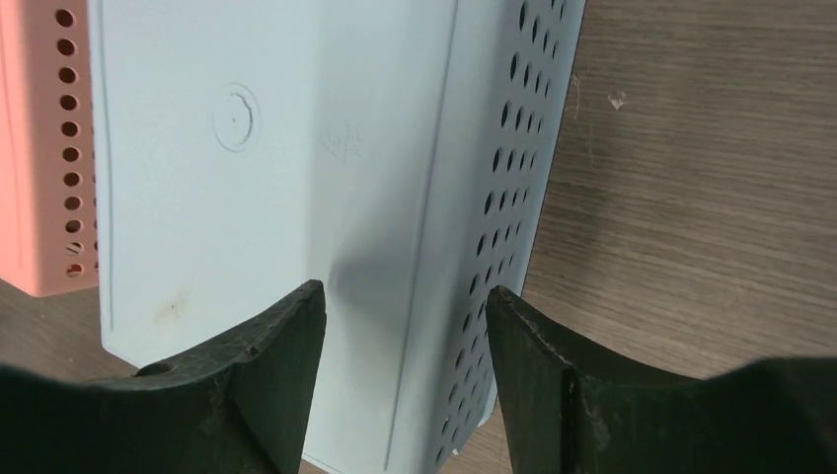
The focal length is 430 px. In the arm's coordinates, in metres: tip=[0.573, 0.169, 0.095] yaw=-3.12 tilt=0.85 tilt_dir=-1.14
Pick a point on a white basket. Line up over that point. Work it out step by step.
White basket: at (312, 155)
Spot straight below the gripper: (404, 293)
Error right in the image ≈ -0.029 m
Error up in the image ≈ 0.048 m
Image right, in the arm's axes = (cos(yaw), sin(yaw)) = (cos(-3.12), sin(-3.12)) = (-1.000, -0.022)
Image up, in the arm's axes = (-sin(yaw), cos(yaw)) = (0.022, -1.000)
Move = error right × image right + error up × image up = -0.029 × (-1.000, -0.022) + 0.048 × (0.022, -1.000) = (0.030, -0.047) m
Goal = tip + move = (0.573, 0.169) + (0.030, -0.047) = (0.603, 0.122) m
Length of the move = √(0.030² + (-0.047)²) = 0.056 m
Lined up before moving (within 0.02 m)? 0.056 ≥ 0.02, so no
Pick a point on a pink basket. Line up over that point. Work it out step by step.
Pink basket: at (47, 188)
Spot straight below the gripper: (404, 293)
Error right in the image ≈ -0.230 m
Error up in the image ≈ 0.039 m
Image right, in the arm's axes = (cos(yaw), sin(yaw)) = (cos(-3.12), sin(-3.12)) = (-1.000, -0.022)
Image up, in the arm's axes = (-sin(yaw), cos(yaw)) = (0.022, -1.000)
Move = error right × image right + error up × image up = -0.230 × (-1.000, -0.022) + 0.039 × (0.022, -1.000) = (0.231, -0.034) m
Goal = tip + move = (0.573, 0.169) + (0.231, -0.034) = (0.804, 0.135) m
Length of the move = √(0.231² + (-0.034)²) = 0.233 m
Lined up before moving (within 0.02 m)? 0.233 ≥ 0.02, so no
